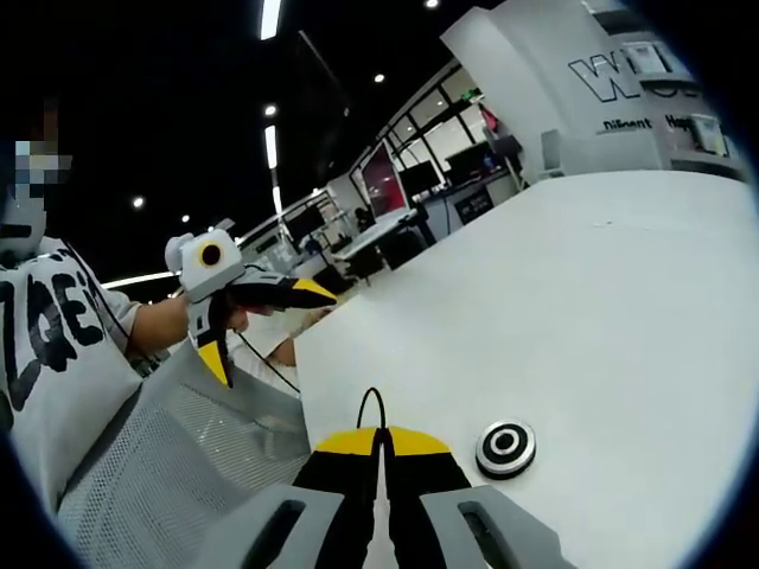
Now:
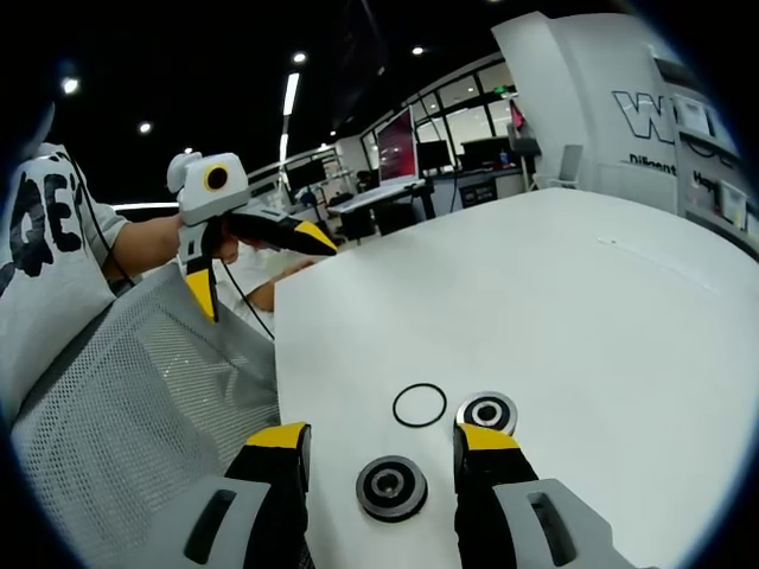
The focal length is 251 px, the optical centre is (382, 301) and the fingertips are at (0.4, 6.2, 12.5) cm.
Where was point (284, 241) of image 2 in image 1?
[286, 301]
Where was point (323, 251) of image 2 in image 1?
[326, 303]
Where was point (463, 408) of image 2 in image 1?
[481, 440]
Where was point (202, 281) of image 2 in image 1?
[212, 353]
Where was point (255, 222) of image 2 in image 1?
[255, 289]
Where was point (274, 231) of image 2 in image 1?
[275, 294]
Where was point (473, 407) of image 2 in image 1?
[491, 437]
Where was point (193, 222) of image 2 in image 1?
[198, 298]
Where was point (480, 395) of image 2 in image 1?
[498, 424]
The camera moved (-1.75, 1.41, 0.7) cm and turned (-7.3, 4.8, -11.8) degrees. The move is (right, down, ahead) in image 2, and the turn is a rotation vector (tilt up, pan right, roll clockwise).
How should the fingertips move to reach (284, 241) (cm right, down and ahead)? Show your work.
Same point in image 1: (286, 301)
Lens distortion: too large to triangulate
Depth by eye ≈ 23.2 cm
Right of the camera ≈ -9.9 cm
Down from the camera ≈ -6.1 cm
From the fingertips = (right, down, depth) - fingertips = (-9.9, -6.1, 23.2) - (0.4, 6.2, 12.5) = (-10.3, -12.3, 10.7) cm
If I closed now, would that point be between the fingertips? no
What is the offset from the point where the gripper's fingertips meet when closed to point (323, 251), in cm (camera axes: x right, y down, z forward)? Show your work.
Same point in image 1: (326, 303)
Lens distortion: too large to triangulate
Depth by eye ≈ 22.8 cm
Right of the camera ≈ -5.6 cm
Down from the camera ≈ -4.7 cm
From the fingertips = (right, down, depth) - fingertips = (-5.6, -4.7, 22.8) - (0.4, 6.2, 12.5) = (-6.0, -10.9, 10.3) cm
If I closed now, would that point be between the fingertips? no
